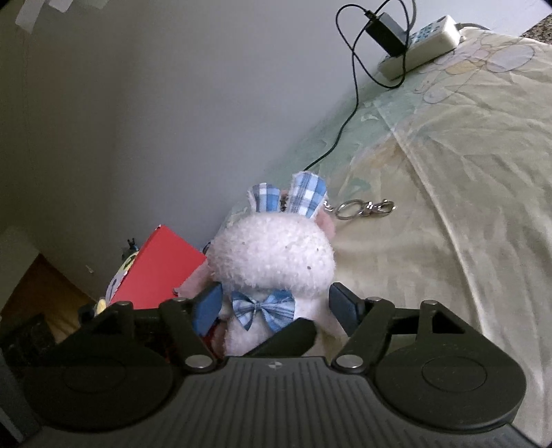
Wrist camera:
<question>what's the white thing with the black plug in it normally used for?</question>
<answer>it's used to give several electrical devices power from one wall outlet.</answer>
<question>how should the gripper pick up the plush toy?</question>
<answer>squeeze its soft body gently</answer>
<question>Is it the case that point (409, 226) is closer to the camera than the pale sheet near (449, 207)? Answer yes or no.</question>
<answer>No</answer>
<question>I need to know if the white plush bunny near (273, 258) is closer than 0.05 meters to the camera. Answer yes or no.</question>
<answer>No</answer>
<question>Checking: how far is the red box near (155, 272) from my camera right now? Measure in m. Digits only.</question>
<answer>0.230</answer>
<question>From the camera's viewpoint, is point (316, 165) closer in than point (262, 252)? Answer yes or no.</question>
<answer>No</answer>
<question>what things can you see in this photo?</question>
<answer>there's a pink plush toy with blue checkered bows, a metal clasp, a red box, a power strip with a black plug and cable, a pale sheet and the black gripper.</answer>
